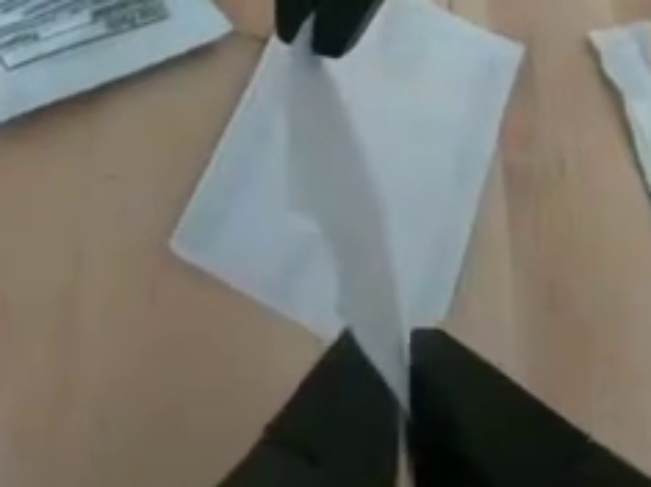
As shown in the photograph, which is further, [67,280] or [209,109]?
[209,109]

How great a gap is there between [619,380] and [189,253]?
0.097 m

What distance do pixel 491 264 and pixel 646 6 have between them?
0.348 ft

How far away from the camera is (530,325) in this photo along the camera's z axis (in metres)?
0.184

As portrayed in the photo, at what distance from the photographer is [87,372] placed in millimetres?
137

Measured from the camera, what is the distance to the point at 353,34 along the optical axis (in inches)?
4.32

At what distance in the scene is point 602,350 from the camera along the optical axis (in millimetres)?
191

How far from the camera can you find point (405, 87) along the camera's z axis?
190 mm

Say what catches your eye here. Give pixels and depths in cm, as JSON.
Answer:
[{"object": "packet", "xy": [364, 178], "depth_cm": 17.6}]

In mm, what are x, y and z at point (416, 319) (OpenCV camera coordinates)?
(17, 14, 171)

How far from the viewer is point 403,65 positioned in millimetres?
191

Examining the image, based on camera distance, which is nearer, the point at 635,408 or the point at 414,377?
the point at 414,377

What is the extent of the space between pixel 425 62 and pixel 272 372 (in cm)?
8.1

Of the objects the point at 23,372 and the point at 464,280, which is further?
the point at 464,280

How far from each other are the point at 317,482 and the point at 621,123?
0.576ft

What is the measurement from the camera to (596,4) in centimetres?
23.4

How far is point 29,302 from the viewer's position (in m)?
0.137

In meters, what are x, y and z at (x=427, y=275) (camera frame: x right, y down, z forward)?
(0.020, 0.006, 0.175)
